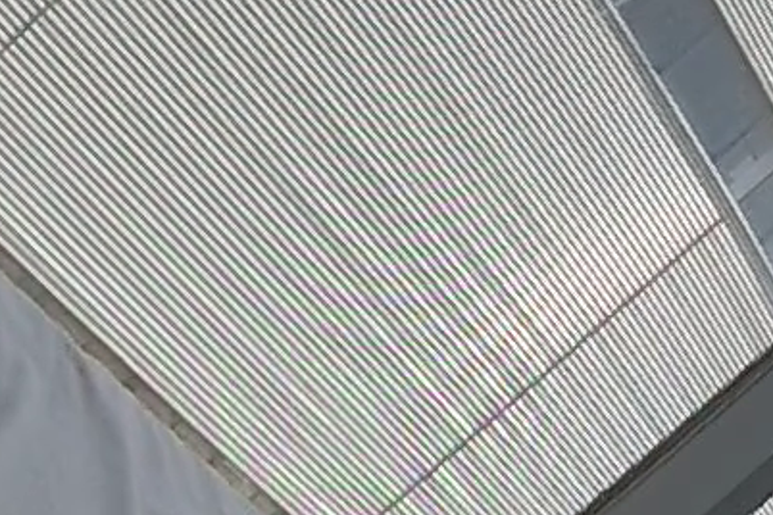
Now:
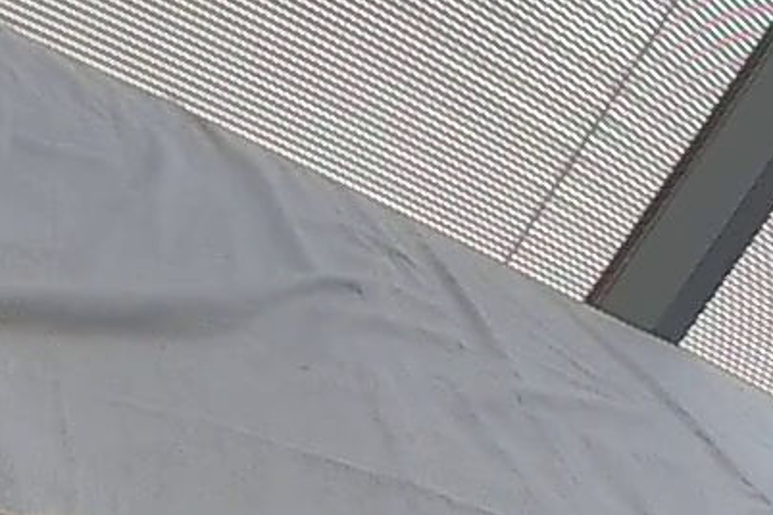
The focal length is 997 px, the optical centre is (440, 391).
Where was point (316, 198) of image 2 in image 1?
[174, 484]
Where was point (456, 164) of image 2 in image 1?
[337, 471]
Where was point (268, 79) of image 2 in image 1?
[171, 328]
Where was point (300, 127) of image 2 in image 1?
[189, 387]
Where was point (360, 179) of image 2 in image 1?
[233, 458]
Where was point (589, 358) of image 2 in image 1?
out of view
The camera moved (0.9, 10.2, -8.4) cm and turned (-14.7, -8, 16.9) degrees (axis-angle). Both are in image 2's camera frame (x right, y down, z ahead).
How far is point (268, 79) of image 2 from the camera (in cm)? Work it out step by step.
In image 1: (171, 328)
Lens distortion: too large to triangulate
Depth ≈ 122.0 cm
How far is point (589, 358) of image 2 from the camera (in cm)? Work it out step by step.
In image 1: out of view, so can't triangulate
Depth ≈ 111.0 cm
